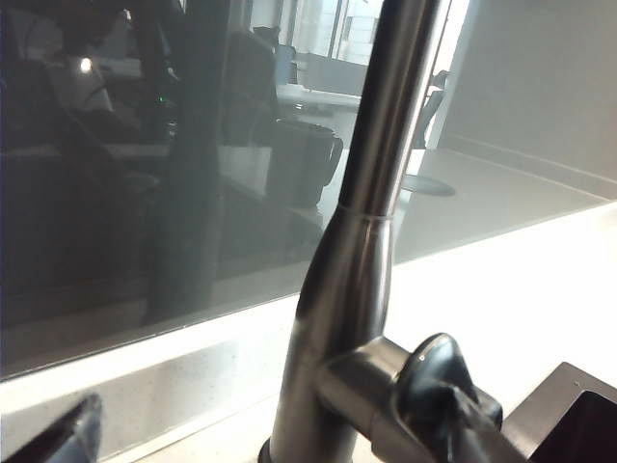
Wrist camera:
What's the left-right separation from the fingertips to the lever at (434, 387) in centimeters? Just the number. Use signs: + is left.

-3.7

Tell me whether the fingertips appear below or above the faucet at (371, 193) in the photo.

below

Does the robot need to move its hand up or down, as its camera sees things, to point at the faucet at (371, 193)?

up

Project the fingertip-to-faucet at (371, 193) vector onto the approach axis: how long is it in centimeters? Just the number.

9.0

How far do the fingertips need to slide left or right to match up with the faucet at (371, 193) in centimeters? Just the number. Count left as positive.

-3.0

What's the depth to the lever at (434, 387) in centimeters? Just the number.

10.4

